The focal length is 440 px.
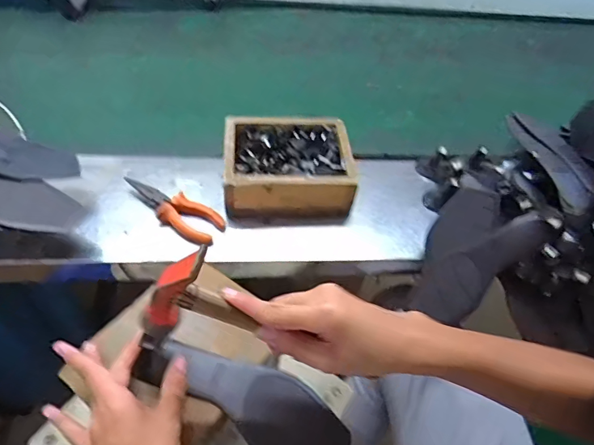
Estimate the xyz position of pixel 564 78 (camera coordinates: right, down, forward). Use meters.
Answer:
(0.699, -0.378, 1.149)

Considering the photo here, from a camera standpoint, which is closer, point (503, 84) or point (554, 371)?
point (554, 371)

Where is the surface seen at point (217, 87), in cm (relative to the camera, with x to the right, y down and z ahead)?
(-16.0, -27.1, 88.5)

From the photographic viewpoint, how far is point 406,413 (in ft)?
1.92

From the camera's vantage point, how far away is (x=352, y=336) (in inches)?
13.31

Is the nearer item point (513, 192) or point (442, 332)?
point (442, 332)

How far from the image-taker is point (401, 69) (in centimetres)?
102.6

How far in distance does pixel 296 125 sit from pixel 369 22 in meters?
0.55

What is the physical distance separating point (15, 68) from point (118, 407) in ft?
2.62

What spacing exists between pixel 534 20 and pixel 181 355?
1.19 m

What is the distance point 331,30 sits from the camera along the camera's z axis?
1.05 metres

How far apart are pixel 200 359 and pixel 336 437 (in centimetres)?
15.4

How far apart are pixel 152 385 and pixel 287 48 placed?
70.5 cm

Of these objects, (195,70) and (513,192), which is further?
(195,70)

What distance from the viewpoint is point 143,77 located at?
0.85m

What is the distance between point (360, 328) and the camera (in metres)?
0.34

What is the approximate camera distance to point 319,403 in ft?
1.44

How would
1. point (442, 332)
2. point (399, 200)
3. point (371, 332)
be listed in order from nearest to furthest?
point (371, 332) → point (442, 332) → point (399, 200)

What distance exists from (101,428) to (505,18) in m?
1.21

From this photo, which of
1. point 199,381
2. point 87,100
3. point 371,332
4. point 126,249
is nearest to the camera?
point 371,332

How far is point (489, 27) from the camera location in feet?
3.54

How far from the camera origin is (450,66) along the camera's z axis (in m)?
1.07

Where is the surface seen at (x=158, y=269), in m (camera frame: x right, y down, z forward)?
(-0.177, 0.061, 0.566)
